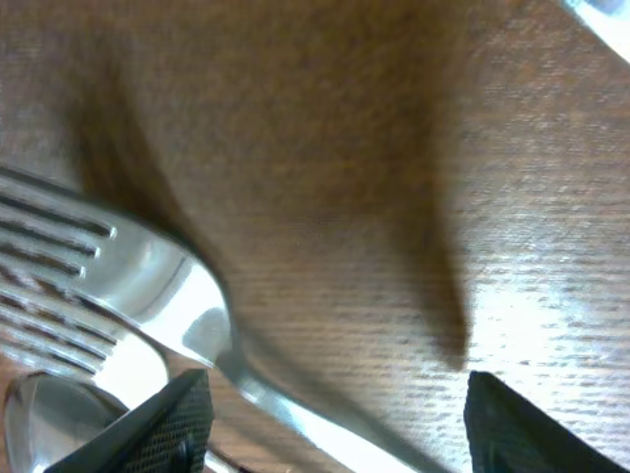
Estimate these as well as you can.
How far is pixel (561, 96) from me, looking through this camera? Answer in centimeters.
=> 7.6
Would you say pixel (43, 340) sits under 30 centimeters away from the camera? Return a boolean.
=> True
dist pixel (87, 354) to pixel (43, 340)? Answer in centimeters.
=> 1.2
